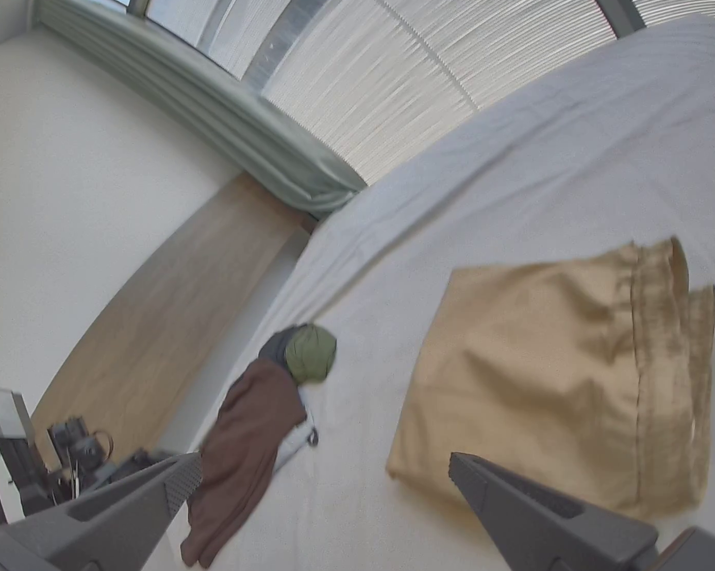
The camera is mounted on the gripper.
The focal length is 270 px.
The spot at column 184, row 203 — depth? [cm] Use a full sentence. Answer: The camera sees the spot at column 184, row 203 at a depth of 98.0 centimetres.
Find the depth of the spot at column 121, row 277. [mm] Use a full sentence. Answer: In this image, the depth of the spot at column 121, row 277 is roughly 727 millimetres.
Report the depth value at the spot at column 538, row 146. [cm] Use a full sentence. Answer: In camera coordinates, the spot at column 538, row 146 has a depth of 42.4 centimetres.
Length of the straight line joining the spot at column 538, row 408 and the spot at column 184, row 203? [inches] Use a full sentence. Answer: A string stretched from the spot at column 538, row 408 to the spot at column 184, row 203 would measure 49.8 inches.
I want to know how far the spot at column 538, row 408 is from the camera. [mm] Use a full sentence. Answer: From the viewpoint of this photo, the spot at column 538, row 408 is 138 millimetres away.
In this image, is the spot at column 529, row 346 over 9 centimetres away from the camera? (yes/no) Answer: Yes.
